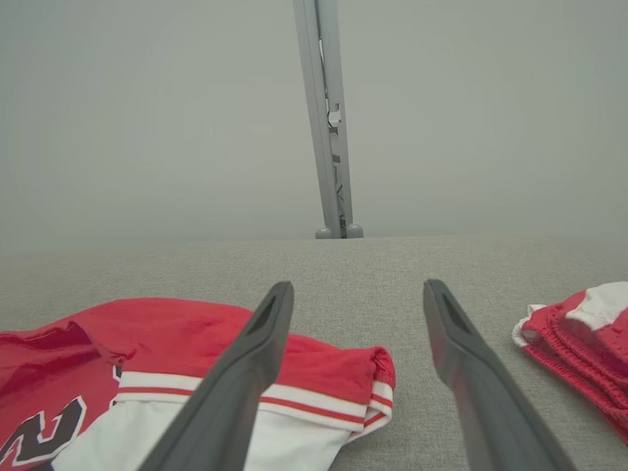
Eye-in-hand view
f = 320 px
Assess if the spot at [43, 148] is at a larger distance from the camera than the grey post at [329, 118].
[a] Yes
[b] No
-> a
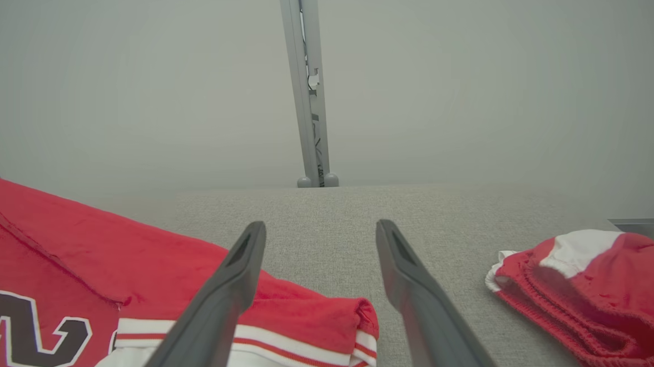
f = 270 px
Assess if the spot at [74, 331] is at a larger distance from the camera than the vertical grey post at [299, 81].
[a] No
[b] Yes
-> a
